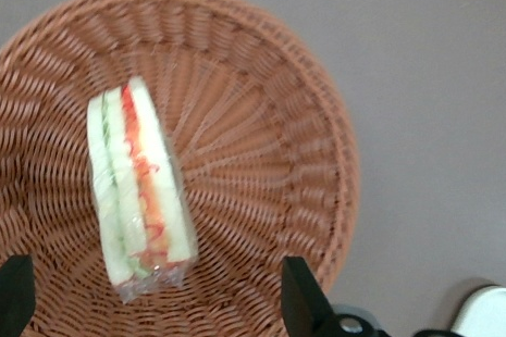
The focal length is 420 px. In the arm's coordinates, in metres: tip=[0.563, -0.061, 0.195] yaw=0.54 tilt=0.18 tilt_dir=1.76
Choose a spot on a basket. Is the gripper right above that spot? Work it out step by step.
Basket: at (253, 114)
Spot straight below the gripper: (162, 218)
Gap right in the image ≈ 0.074 m
Gap up in the image ≈ 0.063 m
Image right, in the arm's axes = (cos(yaw), sin(yaw)) = (cos(0.54), sin(0.54)) = (0.858, 0.514)
Image up, in the arm's axes = (-sin(yaw), cos(yaw)) = (-0.514, 0.858)
Move = gap right × image right + gap up × image up = 0.074 × (0.858, 0.514) + 0.063 × (-0.514, 0.858) = (0.031, 0.092) m
Goal = tip + move = (0.563, -0.061) + (0.031, 0.092) = (0.594, 0.031) m
Distance to move = √(0.031² + 0.092²) = 0.097 m
Lined up (within 0.02 m)? 0.097 ≥ 0.02, so no
